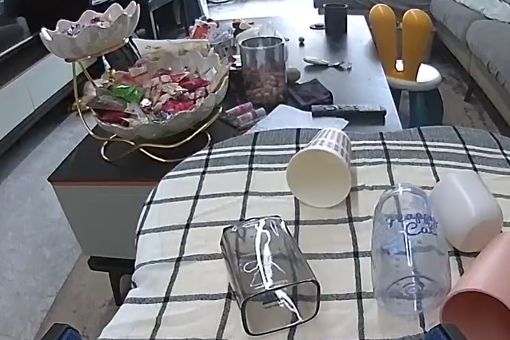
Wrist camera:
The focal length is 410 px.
Would pushing the white cup at (x=318, y=171) toward the pink cup at (x=500, y=294) send it rightward in this image?
[A] no
[B] yes
B
Suppose the robot picks up the white cup at (x=318, y=171), then the pink cup at (x=500, y=294). Which way does its hand move between the picks, right or left?
[A] right
[B] left
A
A scanner reads this picture one horizontal line at a time, beginning with the top line. Which of the white cup at (x=318, y=171) or the pink cup at (x=500, y=294) does it reach first?
[A] the pink cup
[B] the white cup
B
